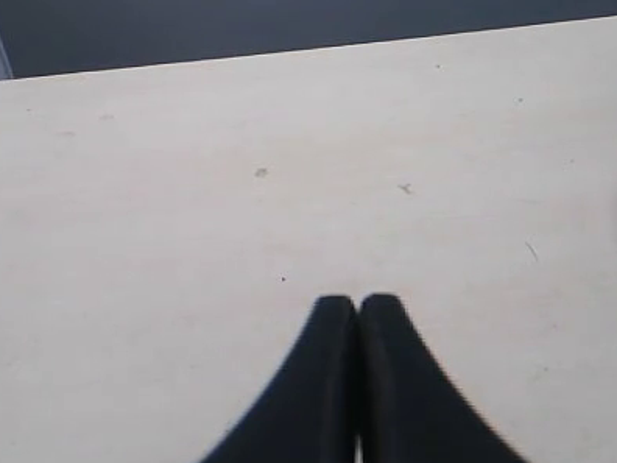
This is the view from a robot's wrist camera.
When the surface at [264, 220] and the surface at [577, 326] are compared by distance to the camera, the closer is the surface at [577, 326].
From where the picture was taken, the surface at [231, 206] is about 0.49 m away.
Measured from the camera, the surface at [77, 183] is 0.54 m away.
